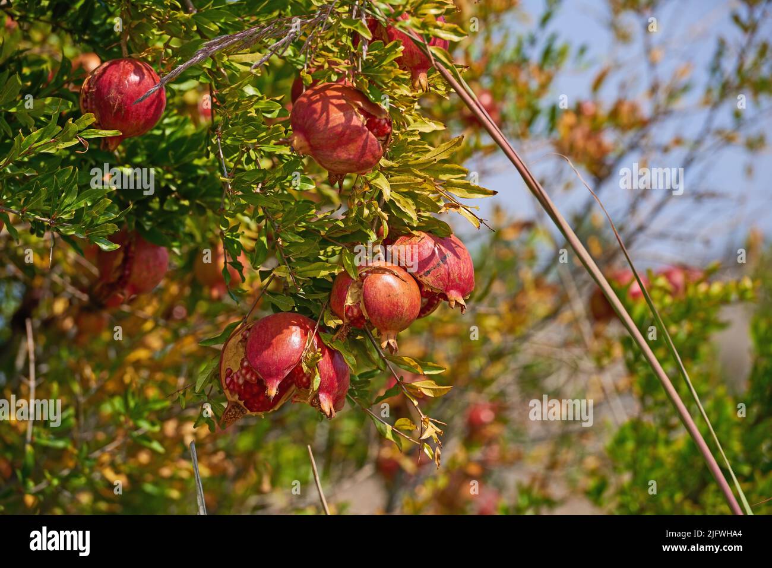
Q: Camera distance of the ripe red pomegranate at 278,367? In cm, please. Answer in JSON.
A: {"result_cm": 94.0}
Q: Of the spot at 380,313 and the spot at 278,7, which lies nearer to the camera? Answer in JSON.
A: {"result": "spot at 380,313"}
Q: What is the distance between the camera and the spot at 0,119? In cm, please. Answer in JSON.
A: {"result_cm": 102.9}
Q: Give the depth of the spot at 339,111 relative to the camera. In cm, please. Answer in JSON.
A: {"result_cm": 94.7}
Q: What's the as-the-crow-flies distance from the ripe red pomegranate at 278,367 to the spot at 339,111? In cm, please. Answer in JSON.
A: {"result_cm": 23.1}
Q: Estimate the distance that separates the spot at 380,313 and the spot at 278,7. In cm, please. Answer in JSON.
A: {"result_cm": 36.9}
